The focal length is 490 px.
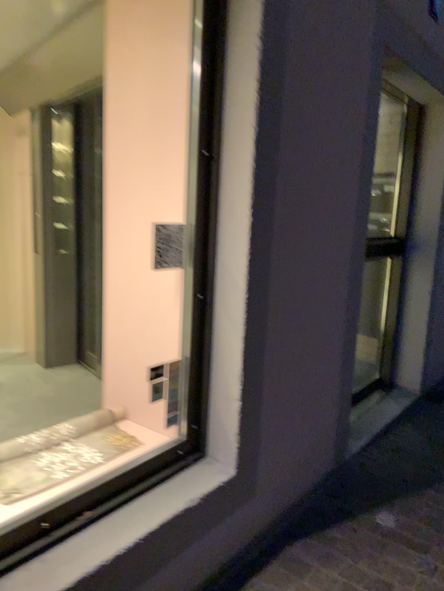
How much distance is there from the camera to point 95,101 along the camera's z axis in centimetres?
441

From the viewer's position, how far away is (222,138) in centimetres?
163

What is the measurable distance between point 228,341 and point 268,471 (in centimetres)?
58

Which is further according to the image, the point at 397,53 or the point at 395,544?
the point at 397,53

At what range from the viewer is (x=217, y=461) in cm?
178

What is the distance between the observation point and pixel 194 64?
5.24 feet

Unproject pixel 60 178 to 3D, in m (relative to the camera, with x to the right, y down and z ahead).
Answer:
(-1.42, -0.98, 4.34)

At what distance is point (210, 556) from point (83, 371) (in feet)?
8.37

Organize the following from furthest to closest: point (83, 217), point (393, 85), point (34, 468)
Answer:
1. point (83, 217)
2. point (393, 85)
3. point (34, 468)

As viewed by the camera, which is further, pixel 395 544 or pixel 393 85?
pixel 393 85

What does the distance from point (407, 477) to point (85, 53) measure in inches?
159

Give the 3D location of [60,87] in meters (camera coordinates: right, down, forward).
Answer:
(-1.38, -1.73, 4.22)

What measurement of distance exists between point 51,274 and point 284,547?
10.0ft

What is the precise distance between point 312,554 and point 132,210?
1.48 meters

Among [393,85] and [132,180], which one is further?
[393,85]

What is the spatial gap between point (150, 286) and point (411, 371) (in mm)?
2528

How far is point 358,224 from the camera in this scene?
90.0 inches

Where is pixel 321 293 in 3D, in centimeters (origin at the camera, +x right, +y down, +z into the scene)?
(42, 2, 207)

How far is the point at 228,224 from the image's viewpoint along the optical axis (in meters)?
1.65

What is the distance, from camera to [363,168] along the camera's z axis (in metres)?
2.24

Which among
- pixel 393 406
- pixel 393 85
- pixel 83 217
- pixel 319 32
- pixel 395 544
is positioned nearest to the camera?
pixel 319 32

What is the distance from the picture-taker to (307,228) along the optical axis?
1.89 metres

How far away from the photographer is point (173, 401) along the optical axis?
1871 mm
